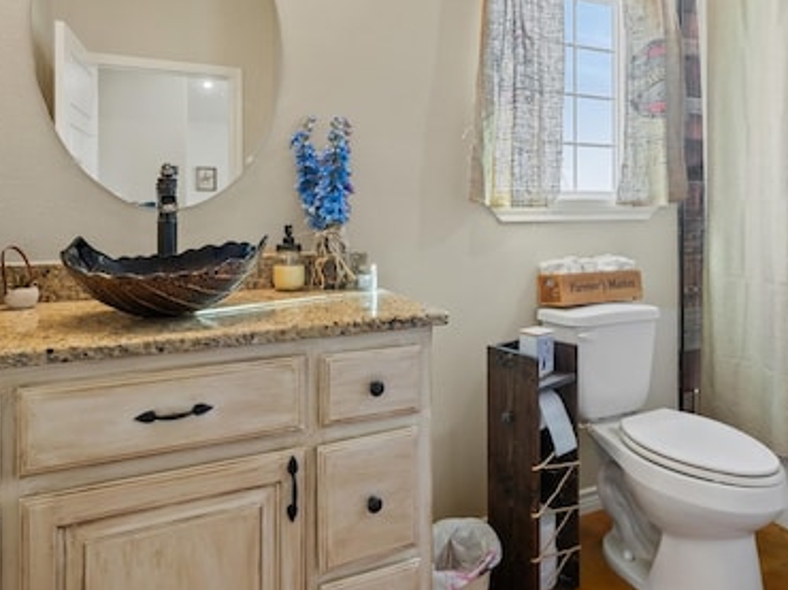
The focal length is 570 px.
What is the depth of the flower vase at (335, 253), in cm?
165.3
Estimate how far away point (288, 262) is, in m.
1.61
